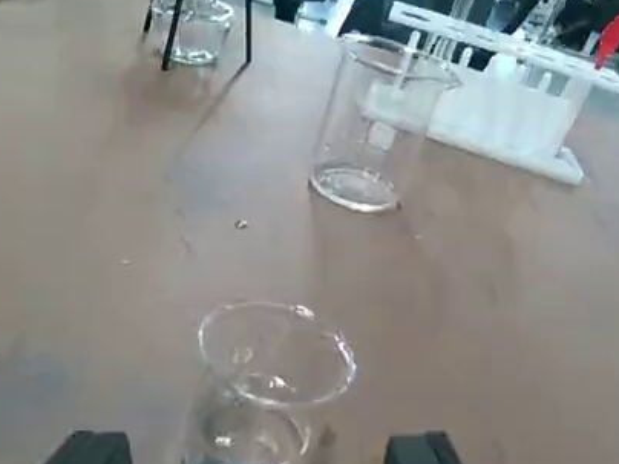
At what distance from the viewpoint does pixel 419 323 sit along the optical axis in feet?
1.035

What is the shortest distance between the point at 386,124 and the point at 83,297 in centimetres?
21.1

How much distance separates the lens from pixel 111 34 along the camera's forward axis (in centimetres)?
59.6

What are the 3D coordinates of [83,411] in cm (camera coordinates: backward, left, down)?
(-21.5, 8.4, 6.7)

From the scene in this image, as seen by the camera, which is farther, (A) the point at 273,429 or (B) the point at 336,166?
(B) the point at 336,166

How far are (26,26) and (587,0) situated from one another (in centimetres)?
605.8

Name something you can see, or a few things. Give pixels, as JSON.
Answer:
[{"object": "graduated cylinder", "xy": [265, 405]}, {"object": "beaker", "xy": [371, 123]}]

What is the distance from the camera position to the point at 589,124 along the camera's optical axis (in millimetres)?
787

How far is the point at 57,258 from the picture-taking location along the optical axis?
0.285 m

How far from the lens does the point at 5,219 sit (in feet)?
0.985

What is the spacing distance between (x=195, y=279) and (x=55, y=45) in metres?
0.344

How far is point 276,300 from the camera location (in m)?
0.301

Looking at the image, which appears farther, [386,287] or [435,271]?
[435,271]

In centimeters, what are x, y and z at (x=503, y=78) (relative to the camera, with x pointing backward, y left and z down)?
(-55.2, -17.8, -14.0)

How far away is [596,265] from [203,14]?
406mm

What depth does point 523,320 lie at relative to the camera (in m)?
0.345

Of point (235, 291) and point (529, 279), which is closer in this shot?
point (235, 291)

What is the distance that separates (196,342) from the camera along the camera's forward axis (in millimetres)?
261
